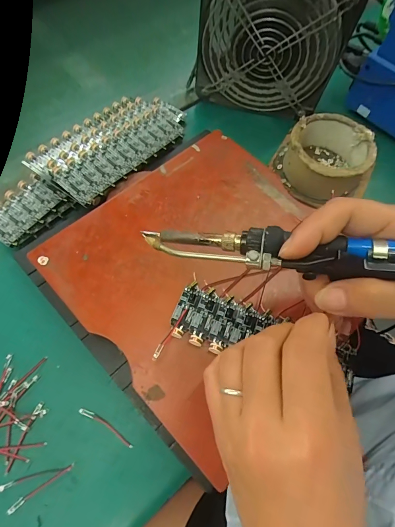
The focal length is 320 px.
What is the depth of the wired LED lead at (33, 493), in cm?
22.6
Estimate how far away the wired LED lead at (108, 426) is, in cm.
24.4
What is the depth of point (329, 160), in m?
0.324
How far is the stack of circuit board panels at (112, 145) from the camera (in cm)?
34.6
